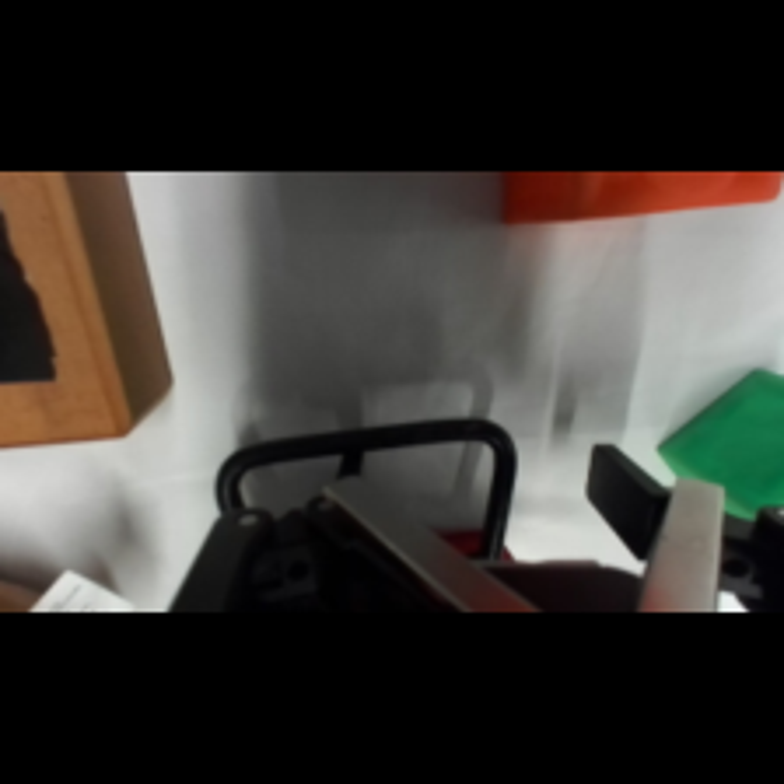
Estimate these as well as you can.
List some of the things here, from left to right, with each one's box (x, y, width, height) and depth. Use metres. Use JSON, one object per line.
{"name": "brown cardboard box", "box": [0, 172, 172, 276], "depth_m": 0.118}
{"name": "black wire handle", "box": [217, 420, 301, 140], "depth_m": 0.151}
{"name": "green object", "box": [658, 371, 126, 151], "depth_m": 0.171}

